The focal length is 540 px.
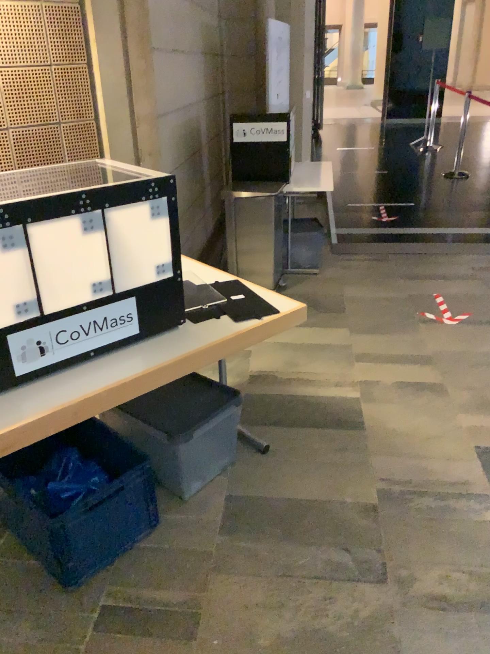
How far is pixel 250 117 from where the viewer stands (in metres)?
4.18

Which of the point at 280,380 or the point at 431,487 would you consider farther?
the point at 280,380

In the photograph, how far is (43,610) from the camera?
1735mm

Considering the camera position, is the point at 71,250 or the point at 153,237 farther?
the point at 153,237

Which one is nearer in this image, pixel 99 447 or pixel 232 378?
pixel 99 447

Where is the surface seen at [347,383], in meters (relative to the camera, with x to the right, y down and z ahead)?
(0.55, 0.34, 2.90)

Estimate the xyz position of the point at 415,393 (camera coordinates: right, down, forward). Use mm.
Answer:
(883, 377, 2791)

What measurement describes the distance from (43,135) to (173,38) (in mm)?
2048

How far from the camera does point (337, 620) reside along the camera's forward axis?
166cm

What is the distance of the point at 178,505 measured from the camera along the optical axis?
83.9 inches

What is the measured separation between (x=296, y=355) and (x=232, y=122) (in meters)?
1.98

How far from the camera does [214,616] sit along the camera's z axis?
1692mm

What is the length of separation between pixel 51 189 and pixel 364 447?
1683 mm

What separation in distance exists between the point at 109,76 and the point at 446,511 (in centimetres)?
249

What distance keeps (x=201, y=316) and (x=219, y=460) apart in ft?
2.29

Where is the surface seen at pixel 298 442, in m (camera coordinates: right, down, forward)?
(0.25, 0.56, 2.48)

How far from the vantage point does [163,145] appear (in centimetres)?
412

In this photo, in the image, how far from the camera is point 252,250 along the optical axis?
12.8ft

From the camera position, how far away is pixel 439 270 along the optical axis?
4.42 m

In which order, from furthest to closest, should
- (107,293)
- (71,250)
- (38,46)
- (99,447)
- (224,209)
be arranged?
1. (224,209)
2. (38,46)
3. (99,447)
4. (107,293)
5. (71,250)

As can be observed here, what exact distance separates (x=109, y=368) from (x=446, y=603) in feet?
4.23

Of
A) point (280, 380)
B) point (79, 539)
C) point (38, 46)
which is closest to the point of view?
point (79, 539)

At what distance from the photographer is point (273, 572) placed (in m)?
1.84
